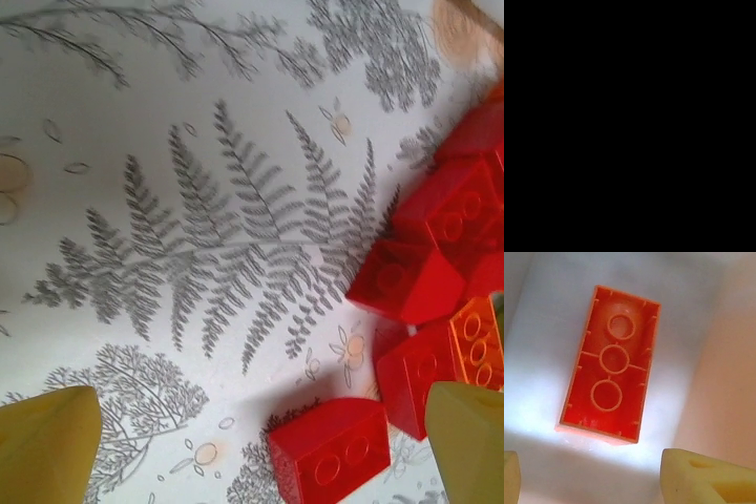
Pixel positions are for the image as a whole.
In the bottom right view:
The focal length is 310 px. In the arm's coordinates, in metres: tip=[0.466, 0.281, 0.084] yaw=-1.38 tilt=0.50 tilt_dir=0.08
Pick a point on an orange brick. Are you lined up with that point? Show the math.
Orange brick: pixel (607, 366)
Where the gripper would land: (585, 441)
Gap right in the image ≈ 0.010 m
Gap up in the image ≈ 0.030 m
Image right, in the arm's axes = (cos(yaw), sin(yaw)) = (cos(-1.38), sin(-1.38)) = (0.190, -0.982)
Image up, in the arm's axes = (-sin(yaw), cos(yaw)) = (0.982, 0.190)
Move = gap right × image right + gap up × image up = 0.010 × (0.190, -0.982) + 0.030 × (0.982, 0.190) = (0.031, -0.004) m
Goal = tip + move = (0.466, 0.281) + (0.031, -0.004) = (0.497, 0.277) m
Distance to move = √(0.031² + (-0.004)²) = 0.031 m
Lined up (within 0.02 m)? 0.031 ≥ 0.02, so no
